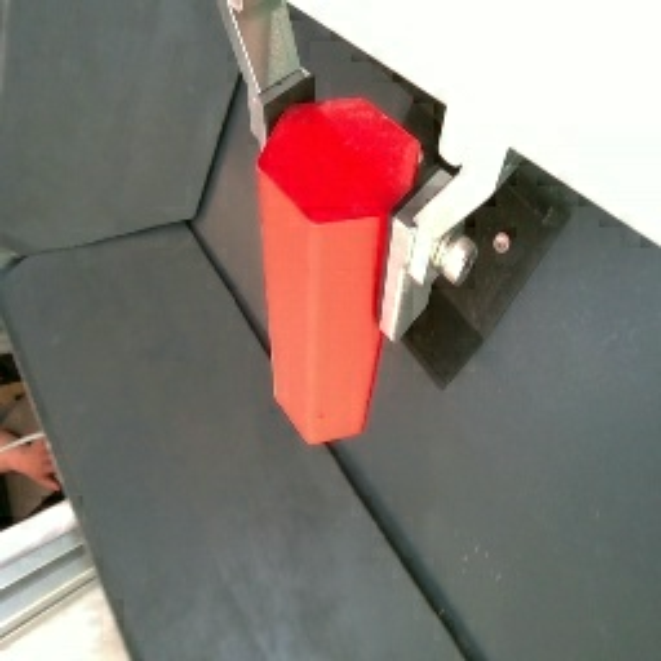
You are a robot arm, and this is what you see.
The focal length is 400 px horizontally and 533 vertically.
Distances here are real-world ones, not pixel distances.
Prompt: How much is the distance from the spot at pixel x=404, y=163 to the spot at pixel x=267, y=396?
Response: 285 mm

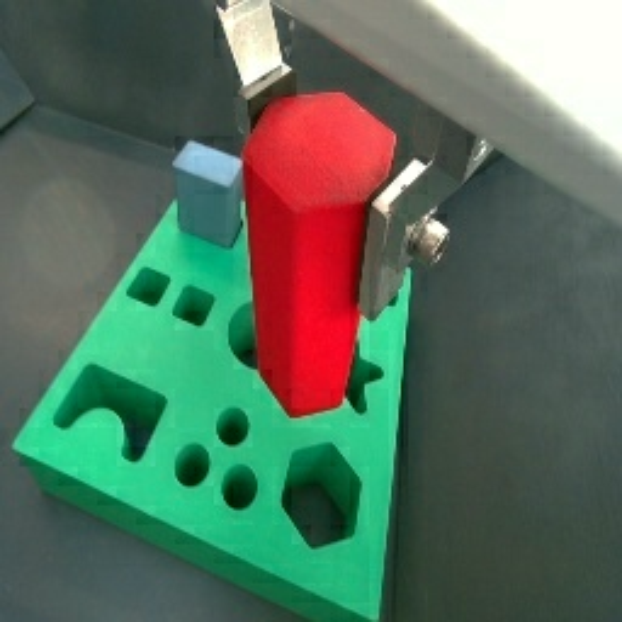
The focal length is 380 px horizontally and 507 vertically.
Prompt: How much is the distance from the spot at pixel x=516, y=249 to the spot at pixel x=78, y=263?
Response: 409 mm

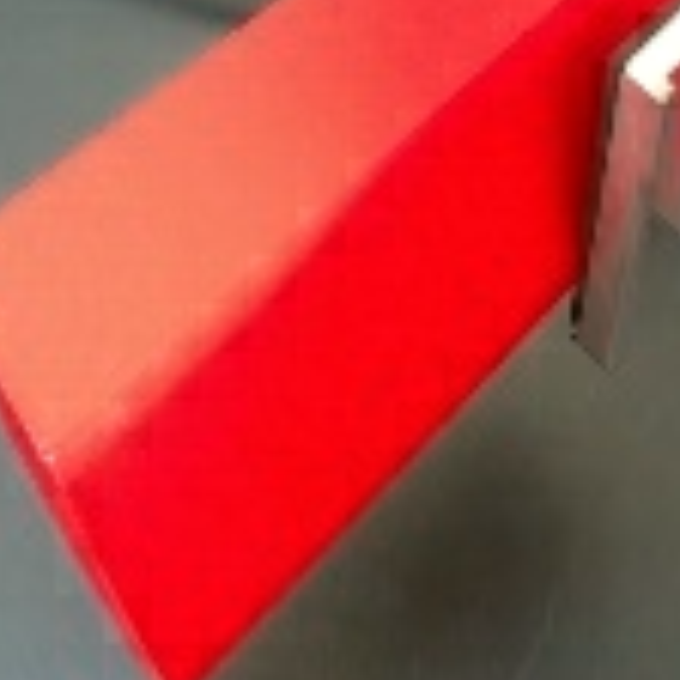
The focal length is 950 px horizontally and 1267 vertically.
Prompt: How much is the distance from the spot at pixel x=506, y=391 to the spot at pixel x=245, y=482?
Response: 84 mm

